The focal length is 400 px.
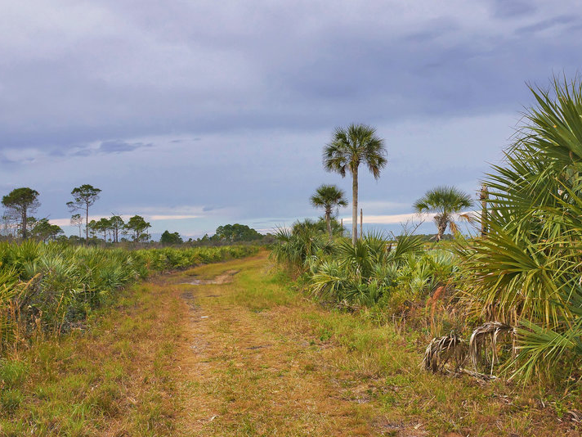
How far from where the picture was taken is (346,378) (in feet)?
20.1

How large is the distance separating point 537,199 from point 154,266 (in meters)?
26.7

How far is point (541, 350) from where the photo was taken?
4.53 meters

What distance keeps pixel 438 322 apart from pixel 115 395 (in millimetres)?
5677

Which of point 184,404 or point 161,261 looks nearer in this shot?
point 184,404

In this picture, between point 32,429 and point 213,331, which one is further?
point 213,331

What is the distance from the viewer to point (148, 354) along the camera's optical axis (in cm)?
760

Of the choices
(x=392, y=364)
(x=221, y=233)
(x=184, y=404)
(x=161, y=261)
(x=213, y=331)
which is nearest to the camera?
(x=184, y=404)

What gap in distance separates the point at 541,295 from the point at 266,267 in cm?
1862

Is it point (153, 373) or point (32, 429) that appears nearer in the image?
point (32, 429)

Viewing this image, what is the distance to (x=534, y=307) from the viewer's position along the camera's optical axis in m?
5.01

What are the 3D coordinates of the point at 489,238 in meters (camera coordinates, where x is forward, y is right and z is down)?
(4.85, 2.42, 0.25)

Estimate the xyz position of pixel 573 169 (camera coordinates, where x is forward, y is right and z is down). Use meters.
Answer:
(5.21, 3.70, -0.64)

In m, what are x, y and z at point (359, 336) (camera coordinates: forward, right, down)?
(8.24, 1.41, 2.45)

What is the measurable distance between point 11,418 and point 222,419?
2.50m

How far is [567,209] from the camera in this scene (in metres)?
4.93

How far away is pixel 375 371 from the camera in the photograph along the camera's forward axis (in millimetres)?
6201

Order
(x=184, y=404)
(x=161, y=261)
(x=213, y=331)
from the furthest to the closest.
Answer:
1. (x=161, y=261)
2. (x=213, y=331)
3. (x=184, y=404)

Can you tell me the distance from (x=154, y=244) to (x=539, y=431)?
49.3 meters

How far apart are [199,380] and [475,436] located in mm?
3981

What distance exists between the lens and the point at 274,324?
1036 centimetres

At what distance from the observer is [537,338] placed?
468 centimetres

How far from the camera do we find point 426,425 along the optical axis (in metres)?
4.51
